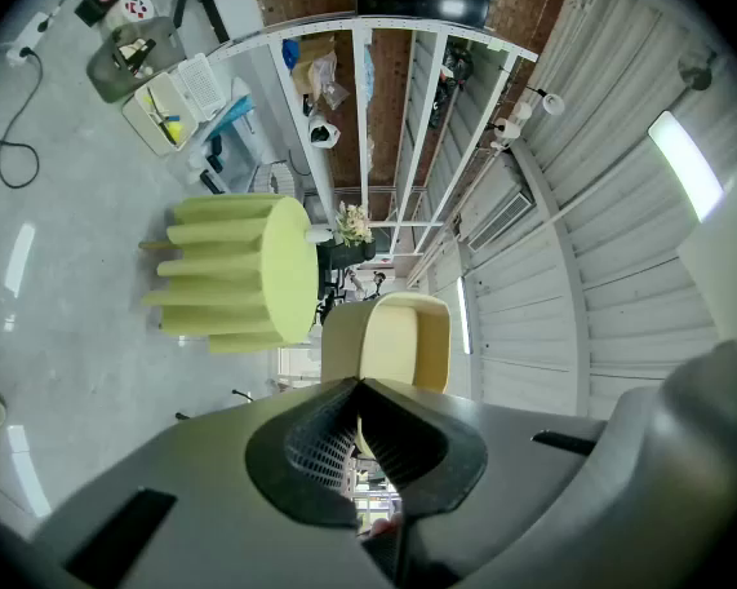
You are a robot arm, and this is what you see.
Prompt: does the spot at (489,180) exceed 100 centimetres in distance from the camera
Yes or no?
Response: Yes

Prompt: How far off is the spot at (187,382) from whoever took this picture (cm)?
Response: Around 84.5 centimetres.

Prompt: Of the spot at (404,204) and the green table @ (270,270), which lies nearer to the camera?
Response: Closer: the green table @ (270,270)

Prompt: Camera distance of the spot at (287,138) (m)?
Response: The spot at (287,138) sits about 1.713 metres away.

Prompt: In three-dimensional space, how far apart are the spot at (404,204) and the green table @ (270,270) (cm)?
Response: Somewhere around 197.3 centimetres.

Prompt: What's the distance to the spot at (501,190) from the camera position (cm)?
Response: The camera is 197.5 centimetres from the spot at (501,190).

